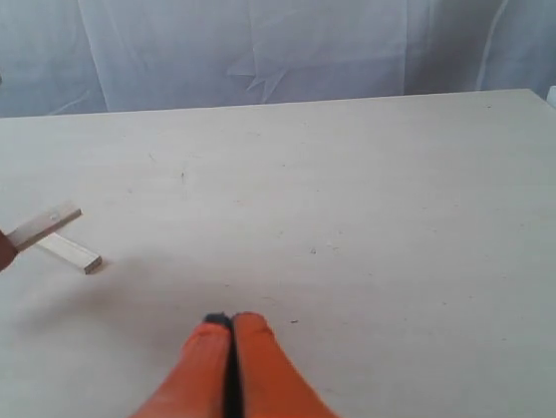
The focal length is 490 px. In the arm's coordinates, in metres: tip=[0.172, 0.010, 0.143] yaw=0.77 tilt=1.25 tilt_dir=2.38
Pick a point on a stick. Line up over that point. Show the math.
Stick: pixel (50, 221)
Where the gripper would land: below the picture
Gap right in the picture ≈ -0.149 m
Gap up in the picture ≈ 0.213 m
Picture right, in the arm's axes = (cos(yaw), sin(yaw)) = (cos(0.77), sin(0.77)) = (0.718, 0.696)
Picture up, in the arm's axes = (-sin(yaw), cos(yaw)) = (-0.696, 0.718)
Move = gap right × picture right + gap up × picture up = -0.149 × (0.718, 0.696) + 0.213 × (-0.696, 0.718) = (-0.255, 0.049) m
Target = tip + move = (0.172, 0.010) + (-0.255, 0.049) = (-0.083, 0.059) m
Length of the move = √((-0.255)² + 0.049²) = 0.260 m
Lined up to begin with (within 0.02 m)? 0.260 ≥ 0.02, so no
